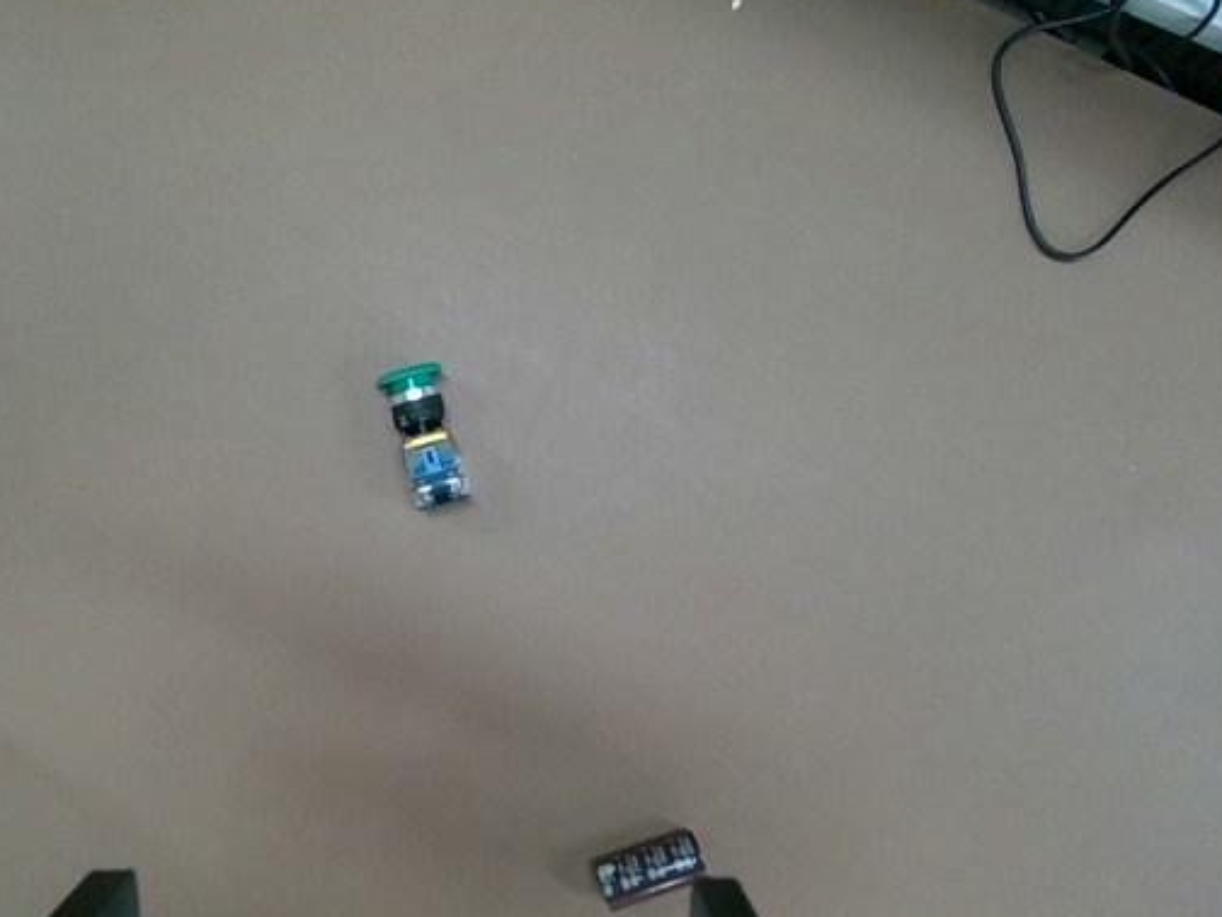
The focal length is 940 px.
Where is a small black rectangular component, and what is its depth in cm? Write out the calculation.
Pixel: (651, 869)
Edge pixels: (600, 885), (698, 851)
Size in the image = sqrt((698 - 600)^2 + (885 - 851)^2) = 104 px
True size: about 6.1 cm
Depth = focal length * true size / size in the image = 940 * 6.1 / 104 = 55.1 cm
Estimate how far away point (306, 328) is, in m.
0.546
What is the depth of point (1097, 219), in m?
0.530
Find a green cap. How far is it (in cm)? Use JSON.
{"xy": [418, 374], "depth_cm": 52.2}
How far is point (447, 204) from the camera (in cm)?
53.8
